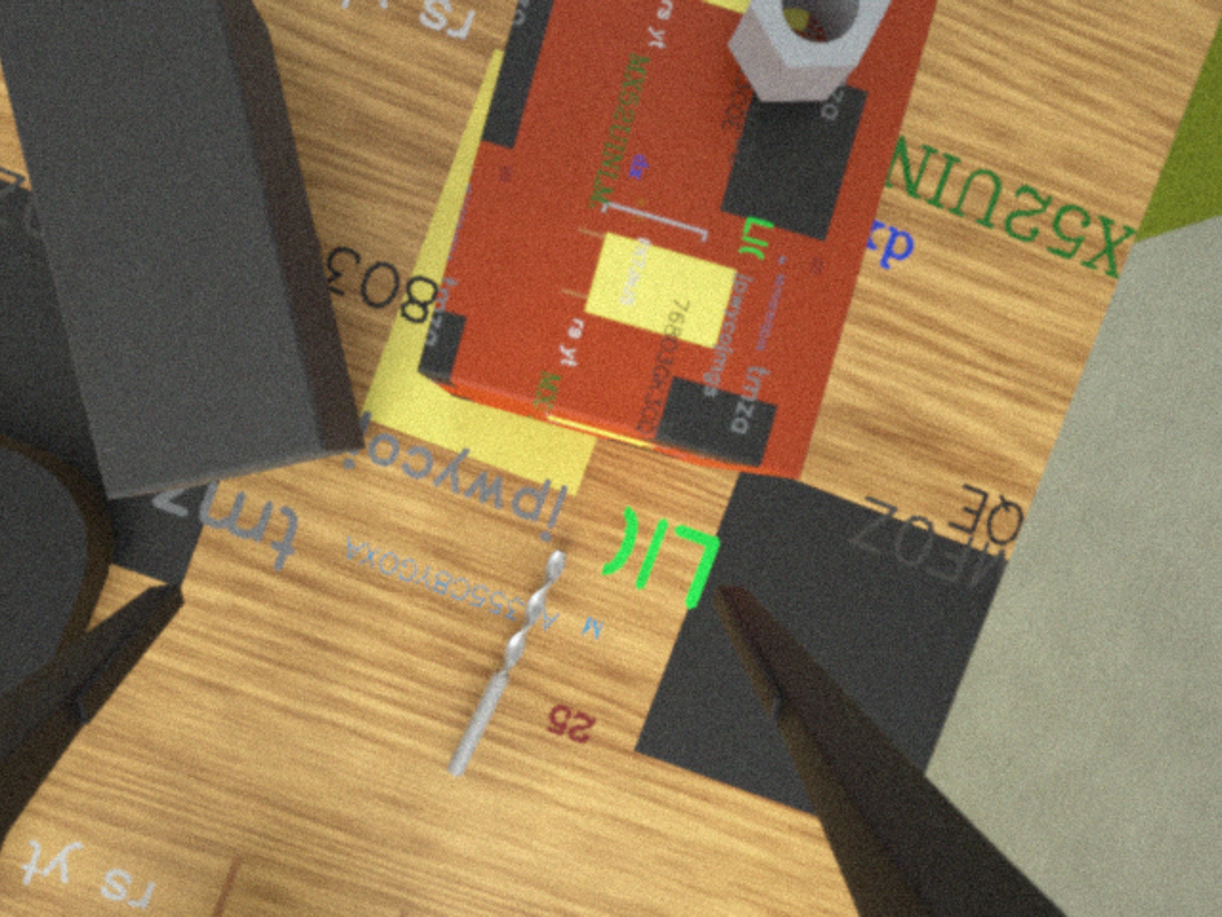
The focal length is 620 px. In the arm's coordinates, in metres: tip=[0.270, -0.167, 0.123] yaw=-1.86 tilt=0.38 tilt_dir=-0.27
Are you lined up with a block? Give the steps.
Block: pixel (178, 237)
Spot straight below the gripper: (475, 537)
Offset right in the image: about -0.060 m
Offset up in the image: about 0.070 m
Image right, in the arm's axes = (cos(yaw), sin(yaw)) = (cos(-1.86), sin(-1.86)) = (-0.285, -0.958)
Image up, in the arm's axes = (-sin(yaw), cos(yaw)) = (0.958, -0.285)
Move = offset right * image right + offset up * image up = -0.060 * (-0.285, -0.958) + 0.070 * (0.958, -0.285) = (0.084, 0.038) m
New position = tip + move = (0.270, -0.167) + (0.084, 0.038) = (0.354, -0.129) m
Distance to move = sqrt(0.084^2 + 0.038^2) = 0.092 m
Lined up (within 0.02 m)? 0.092 >= 0.02, so no
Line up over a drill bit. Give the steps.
Drill bit: pixel (501, 673)
Spot straight below the gripper: (475, 537)
Offset right in the image: about 0.008 m
Offset up in the image: about -0.036 m
Image right, in the arm's axes = (cos(yaw), sin(yaw)) = (cos(-1.86), sin(-1.86)) = (-0.285, -0.958)
Image up, in the arm's axes = (-sin(yaw), cos(yaw)) = (0.958, -0.285)
Move = offset right * image right + offset up * image up = 0.008 * (-0.285, -0.958) + (-0.036) * (0.958, -0.285) = (-0.037, 0.003) m
New position = tip + move = (0.270, -0.167) + (-0.037, 0.003) = (0.233, -0.164) m
Distance to move = sqrt((-0.037)^2 + 0.003^2) = 0.037 m
Lined up to begin with (within 0.02 m)? 0.037 >= 0.02, so no
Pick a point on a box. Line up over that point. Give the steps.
Box: pixel (665, 230)
Spot straight below the gripper: (475, 537)
Offset right in the image: about 0.037 m
Offset up in the image: about 0.063 m
Image right, in the arm's axes = (cos(yaw), sin(yaw)) = (cos(-1.86), sin(-1.86)) = (-0.285, -0.958)
Image up, in the arm's axes = (-sin(yaw), cos(yaw)) = (0.958, -0.285)
Move = offset right * image right + offset up * image up = 0.037 * (-0.285, -0.958) + 0.063 * (0.958, -0.285) = (0.050, -0.053) m
New position = tip + move = (0.270, -0.167) + (0.050, -0.053) = (0.320, -0.220) m
Distance to move = sqrt(0.050^2 + (-0.053)^2) = 0.073 m
Lined up to begin with (within 0.02 m)? 0.073 >= 0.02, so no
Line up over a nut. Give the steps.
Nut: pixel (797, 60)
Spot straight below the gripper: (475, 537)
Offset right in the image: about 0.055 m
Offset up in the image: about 0.086 m
Image right, in the arm's axes = (cos(yaw), sin(yaw)) = (cos(-1.86), sin(-1.86)) = (-0.285, -0.958)
Image up, in the arm's axes = (-sin(yaw), cos(yaw)) = (0.958, -0.285)
Move = offset right * image right + offset up * image up = 0.055 * (-0.285, -0.958) + 0.086 * (0.958, -0.285) = (0.067, -0.077) m
New position = tip + move = (0.270, -0.167) + (0.067, -0.077) = (0.337, -0.244) m
Distance to move = sqrt(0.067^2 + (-0.077)^2) = 0.102 m
Lined up to begin with (within 0.02 m)? 0.102 >= 0.02, so no
